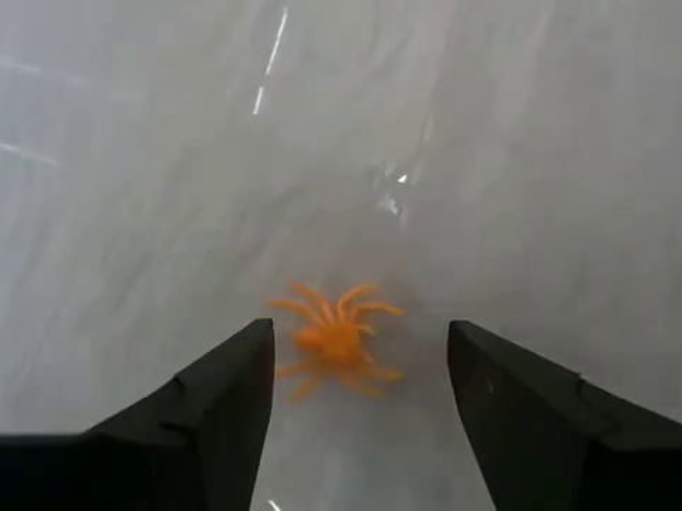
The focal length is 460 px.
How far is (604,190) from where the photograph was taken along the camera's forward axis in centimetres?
11.5

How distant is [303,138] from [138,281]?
54 mm

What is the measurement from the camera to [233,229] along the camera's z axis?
113 mm

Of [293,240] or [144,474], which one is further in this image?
[293,240]

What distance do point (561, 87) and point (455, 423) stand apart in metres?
0.087

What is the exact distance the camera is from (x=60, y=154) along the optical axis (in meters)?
0.111

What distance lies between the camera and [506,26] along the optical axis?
0.114 m

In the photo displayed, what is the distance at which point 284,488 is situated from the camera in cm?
11.4

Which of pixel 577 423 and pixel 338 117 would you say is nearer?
pixel 577 423

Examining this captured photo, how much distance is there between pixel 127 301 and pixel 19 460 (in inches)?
3.27

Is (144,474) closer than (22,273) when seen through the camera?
Yes

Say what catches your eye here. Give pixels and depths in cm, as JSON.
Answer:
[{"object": "orange spider", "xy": [336, 338], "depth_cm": 11.3}]

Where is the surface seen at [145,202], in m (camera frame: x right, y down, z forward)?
(-0.048, -0.013, 0.112)

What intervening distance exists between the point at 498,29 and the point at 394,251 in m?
0.060

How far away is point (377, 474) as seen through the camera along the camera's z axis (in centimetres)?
11.4

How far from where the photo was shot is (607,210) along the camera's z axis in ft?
0.379

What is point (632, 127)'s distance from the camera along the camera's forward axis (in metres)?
0.116

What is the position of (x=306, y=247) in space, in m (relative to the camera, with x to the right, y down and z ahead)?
(-0.009, -0.002, 0.113)
